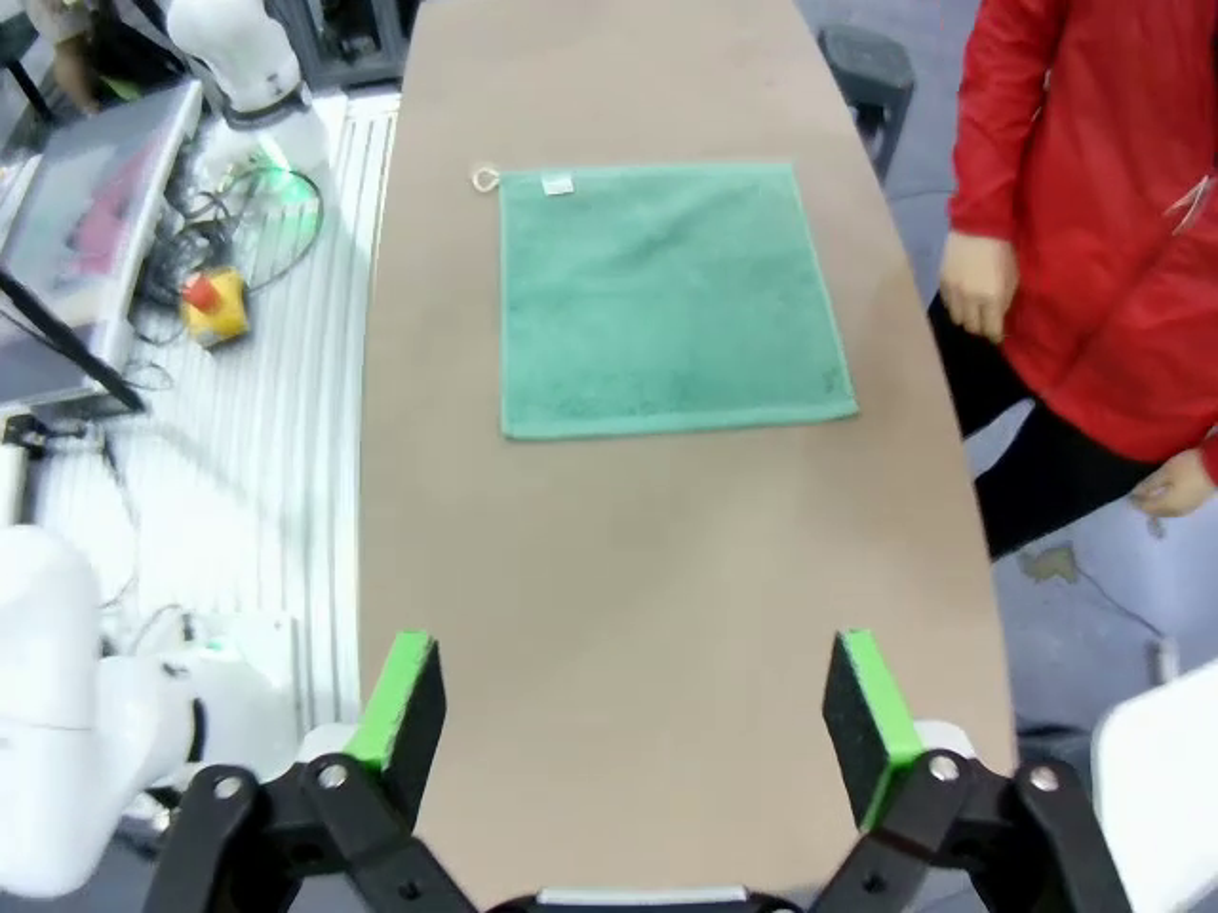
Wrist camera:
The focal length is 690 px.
80 centimetres of clearance, enough for the mint green towel?
A) Yes B) No
Answer:
A
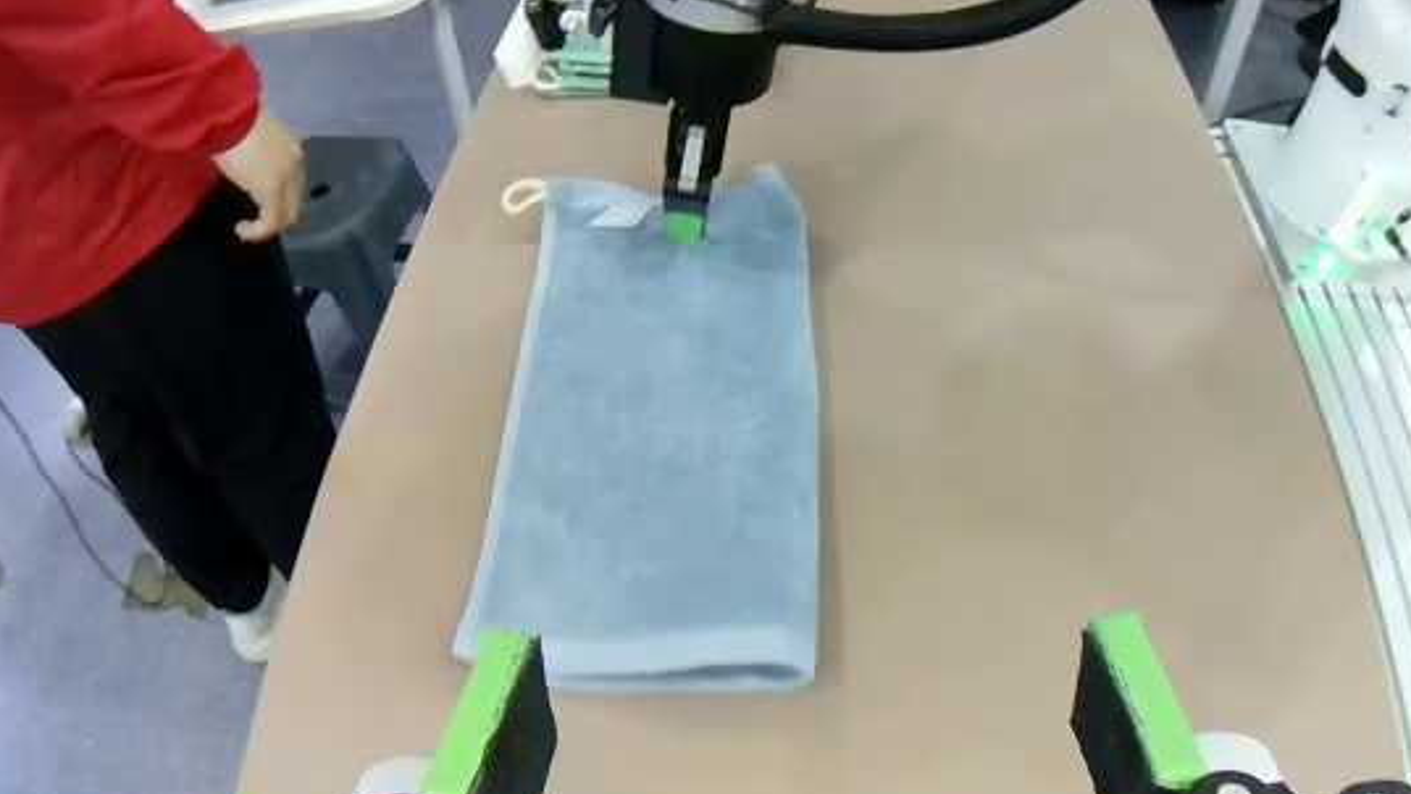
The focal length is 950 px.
30 centimetres of clearance, enough for the towel seen at x=652, y=521?
A) Yes B) No
Answer:
A
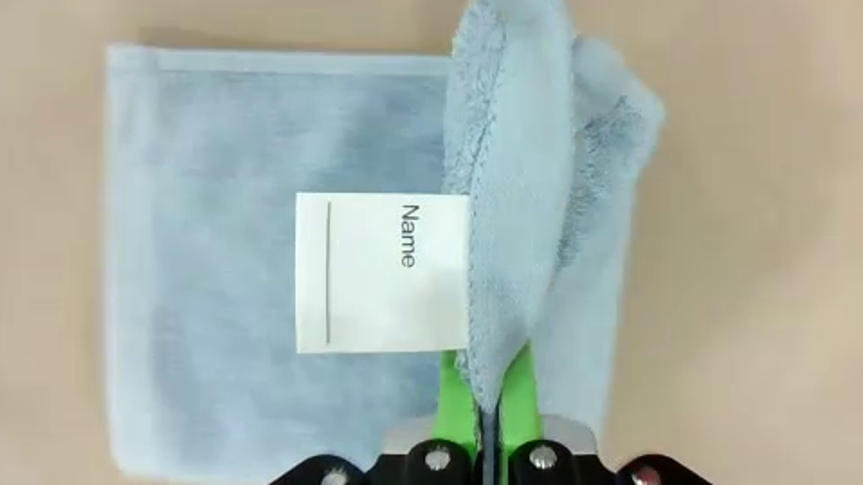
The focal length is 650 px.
2 centimetres of clearance, enough for the white tag?
A) Yes B) No
Answer:
B
